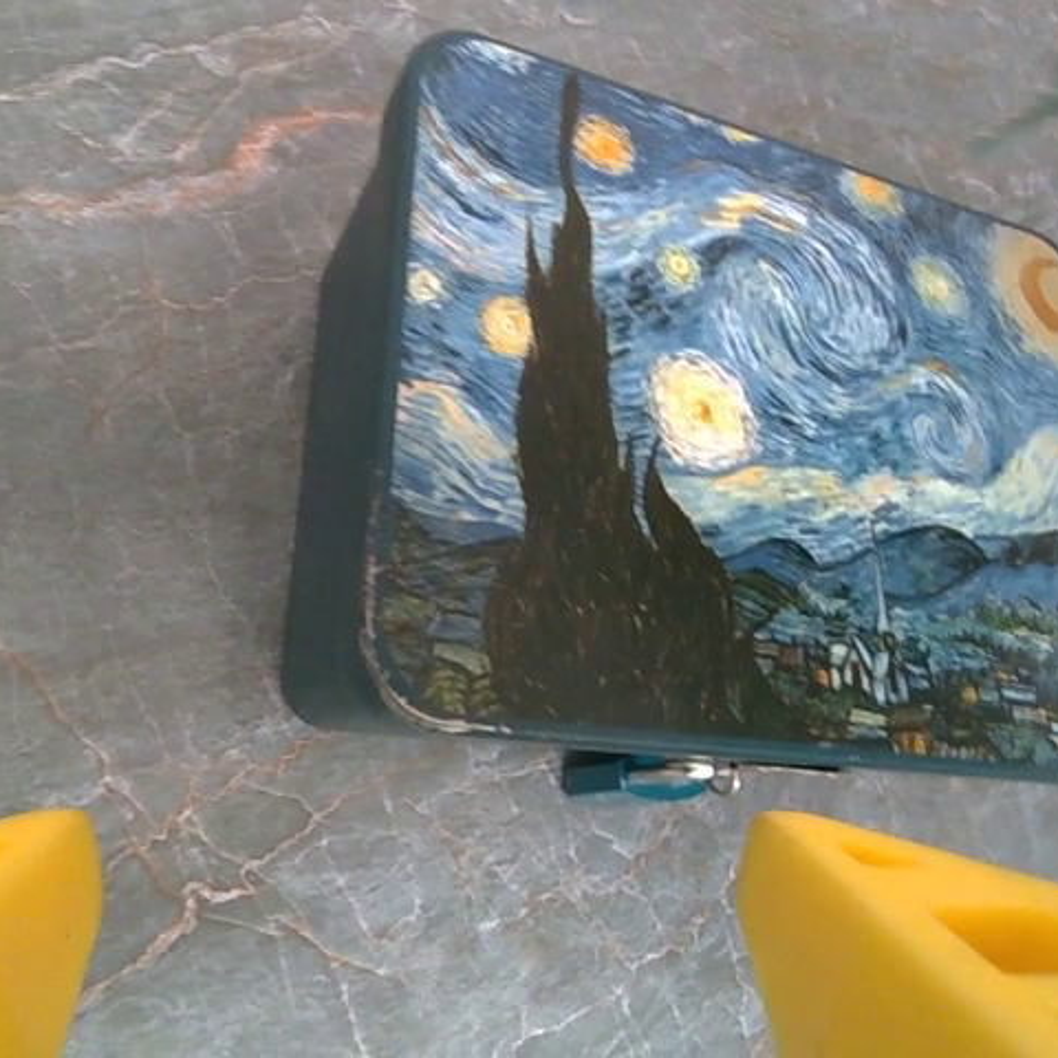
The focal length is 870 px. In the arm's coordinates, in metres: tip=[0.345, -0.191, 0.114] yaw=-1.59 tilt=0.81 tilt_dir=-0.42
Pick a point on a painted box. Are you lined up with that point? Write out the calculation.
Painted box: pixel (710, 457)
Going straight down, the gripper lands at: (243, 816)
Gap right in the image ≈ 0.067 m
Gap up in the image ≈ 0.062 m
Image right, in the arm's axes = (cos(yaw), sin(yaw)) = (cos(-1.59), sin(-1.59)) = (-0.019, -1.000)
Image up, in the arm's axes = (-sin(yaw), cos(yaw)) = (1.000, -0.019)
Move = gap right × image right + gap up × image up = 0.067 × (-0.019, -1.000) + 0.062 × (1.000, -0.019) = (0.061, -0.068) m
New position = tip + move = (0.345, -0.191) + (0.061, -0.068) = (0.406, -0.259) m
Distance to move = √(0.061² + (-0.068)²) = 0.091 m
Lined up (within 0.02 m)? 0.091 ≥ 0.02, so no
